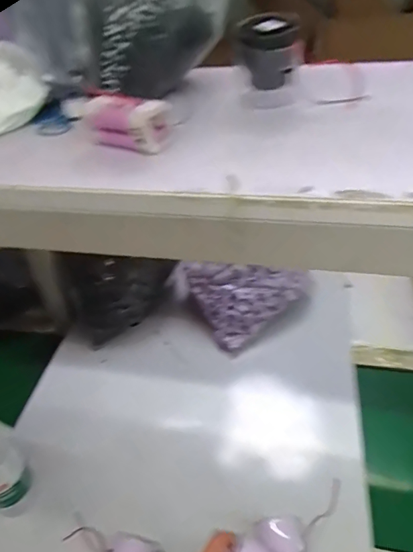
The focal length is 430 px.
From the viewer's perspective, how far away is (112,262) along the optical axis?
0.75m

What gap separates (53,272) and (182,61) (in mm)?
475

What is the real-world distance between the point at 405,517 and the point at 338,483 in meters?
0.12

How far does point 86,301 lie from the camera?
81.7 centimetres

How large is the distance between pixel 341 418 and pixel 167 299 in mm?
384

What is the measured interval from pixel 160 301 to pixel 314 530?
0.47 meters

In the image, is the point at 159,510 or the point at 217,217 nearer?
the point at 217,217

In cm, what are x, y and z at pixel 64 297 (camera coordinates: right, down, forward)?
(-27.0, 4.0, 82.8)

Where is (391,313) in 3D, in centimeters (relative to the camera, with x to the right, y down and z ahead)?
(40.0, 8.2, 94.1)

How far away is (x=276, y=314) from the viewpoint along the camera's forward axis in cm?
83.3

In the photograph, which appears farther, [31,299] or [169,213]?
[31,299]

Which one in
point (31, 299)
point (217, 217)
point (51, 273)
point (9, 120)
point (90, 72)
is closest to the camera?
point (217, 217)

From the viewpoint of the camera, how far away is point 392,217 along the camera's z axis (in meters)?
0.28

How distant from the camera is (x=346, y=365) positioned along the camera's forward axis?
0.77m

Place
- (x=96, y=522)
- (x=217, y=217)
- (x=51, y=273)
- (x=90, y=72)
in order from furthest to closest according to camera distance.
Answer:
1. (x=51, y=273)
2. (x=96, y=522)
3. (x=90, y=72)
4. (x=217, y=217)

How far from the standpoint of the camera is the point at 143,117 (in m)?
0.33

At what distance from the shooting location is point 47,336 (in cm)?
90.4

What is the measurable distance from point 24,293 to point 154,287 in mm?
278

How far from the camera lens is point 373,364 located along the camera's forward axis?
2.535ft

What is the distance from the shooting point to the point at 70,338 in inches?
33.39

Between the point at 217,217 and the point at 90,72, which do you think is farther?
the point at 90,72

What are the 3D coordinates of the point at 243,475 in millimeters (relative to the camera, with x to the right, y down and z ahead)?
(55, 295, 644)

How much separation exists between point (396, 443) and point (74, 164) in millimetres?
639
